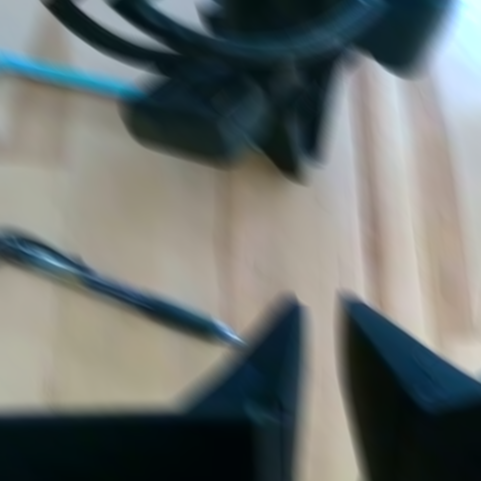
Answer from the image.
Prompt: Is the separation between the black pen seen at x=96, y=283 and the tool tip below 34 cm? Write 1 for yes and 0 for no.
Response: 1

